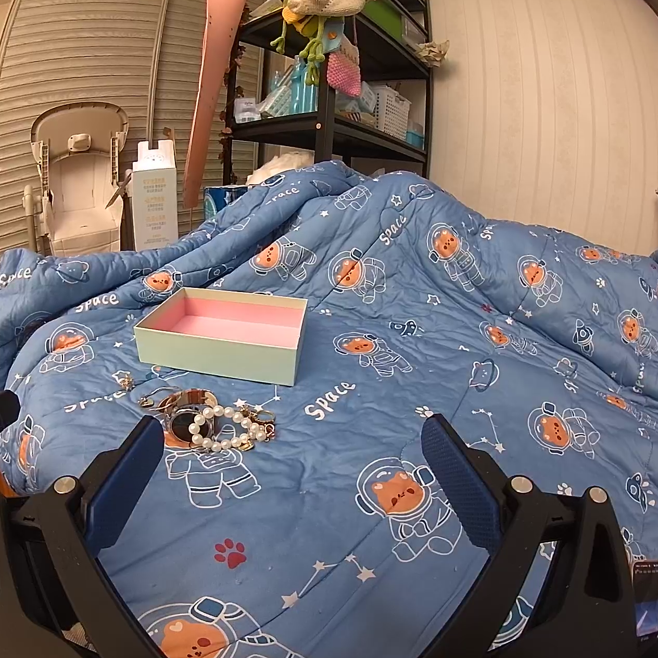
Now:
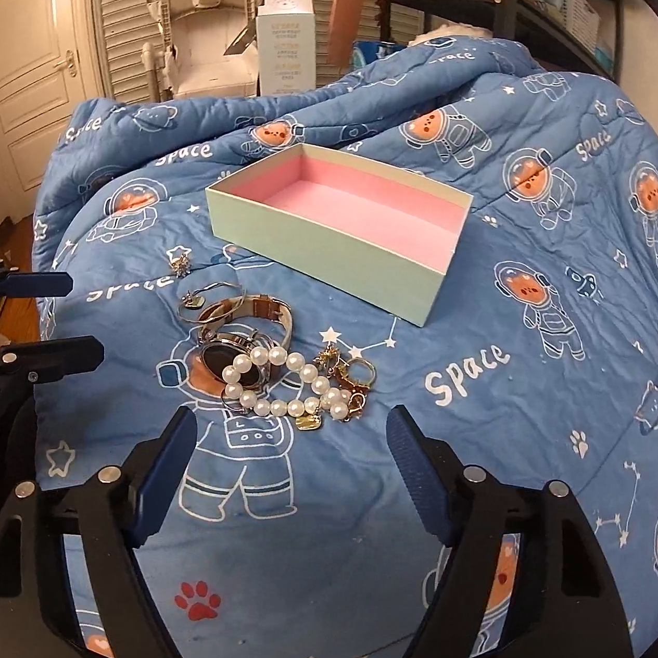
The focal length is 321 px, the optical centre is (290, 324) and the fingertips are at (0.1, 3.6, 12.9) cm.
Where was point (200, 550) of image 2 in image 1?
[217, 523]
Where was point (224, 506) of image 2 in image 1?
[219, 495]
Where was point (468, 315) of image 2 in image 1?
[321, 372]
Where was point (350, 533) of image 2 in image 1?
[297, 491]
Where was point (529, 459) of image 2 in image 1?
[390, 429]
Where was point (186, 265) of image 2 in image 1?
[131, 382]
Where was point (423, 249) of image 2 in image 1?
[281, 340]
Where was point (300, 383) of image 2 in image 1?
[232, 428]
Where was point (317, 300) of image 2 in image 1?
[225, 387]
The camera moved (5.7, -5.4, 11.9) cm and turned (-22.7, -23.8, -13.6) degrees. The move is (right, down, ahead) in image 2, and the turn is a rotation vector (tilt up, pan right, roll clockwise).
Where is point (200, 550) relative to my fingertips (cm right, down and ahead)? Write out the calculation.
Match in image 1: (217, 523)
Lens distortion: too large to triangulate
Estimated depth ≈ 11.5 cm
Right of the camera ≈ -4.1 cm
Down from the camera ≈ 10.3 cm
Offset = (right, down, depth) - fingertips = (-4.1, 10.3, 11.5) - (0.1, 3.6, 12.9) = (-4.2, 6.7, -1.4) cm
Between the fingers? no
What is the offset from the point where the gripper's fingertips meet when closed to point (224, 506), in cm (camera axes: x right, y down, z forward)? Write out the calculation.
Match in image 1: (219, 495)
Lens distortion: significant, but it mostly cancels in the depth
Corrected for the turn = (219, 495) rotated by (22.7, 23.8, 13.6) degrees = (336, 349)
Disparity in y = 349 - 506 = -157 px
Pixels from centre = 349 - 324 = 25 px
Depth = (focal length × move down - pixels from centre × move ahead) / disparity = (321 × (-5.4) - 25 × 11.9) / (-157) = (-1733.4 - 297.5) / (-157) = -2030.9 / (-157) = 12.9 cm
Right of the camera ≈ -3.0 cm
Down from the camera ≈ 8.4 cm
Offset = (right, down, depth) - fingertips = (-3.0, 8.4, 12.9) - (0.1, 3.6, 12.9) = (-3.1, 4.8, 0.0) cm
Between the fingers? no
